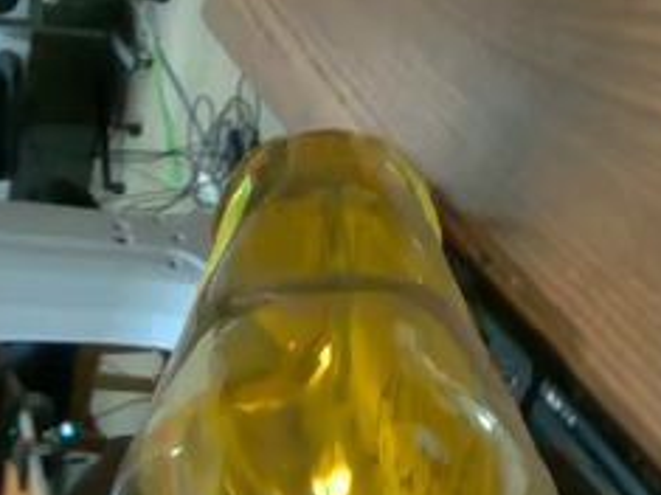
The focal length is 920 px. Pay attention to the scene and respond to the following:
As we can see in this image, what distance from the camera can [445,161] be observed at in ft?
1.966

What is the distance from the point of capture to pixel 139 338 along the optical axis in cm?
46.1

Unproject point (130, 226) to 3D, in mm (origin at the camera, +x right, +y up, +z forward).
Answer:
(-97, 11, 450)

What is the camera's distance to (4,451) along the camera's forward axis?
1798mm

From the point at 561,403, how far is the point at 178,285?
0.213m

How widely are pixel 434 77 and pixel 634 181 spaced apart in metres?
0.193

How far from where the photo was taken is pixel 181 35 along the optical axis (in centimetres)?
330.2

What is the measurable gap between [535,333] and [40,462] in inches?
55.66

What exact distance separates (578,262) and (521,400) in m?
0.087

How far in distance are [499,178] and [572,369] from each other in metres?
0.123

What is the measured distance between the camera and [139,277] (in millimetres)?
444

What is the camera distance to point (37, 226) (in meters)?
0.424

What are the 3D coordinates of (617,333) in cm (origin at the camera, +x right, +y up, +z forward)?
(14.7, -4.3, 46.7)

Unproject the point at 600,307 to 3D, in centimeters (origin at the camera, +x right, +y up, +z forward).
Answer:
(14.1, -3.1, 47.6)

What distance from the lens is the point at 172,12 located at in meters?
3.383

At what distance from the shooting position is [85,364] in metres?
1.950

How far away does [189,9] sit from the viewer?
321.1 cm

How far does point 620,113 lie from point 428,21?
195 millimetres
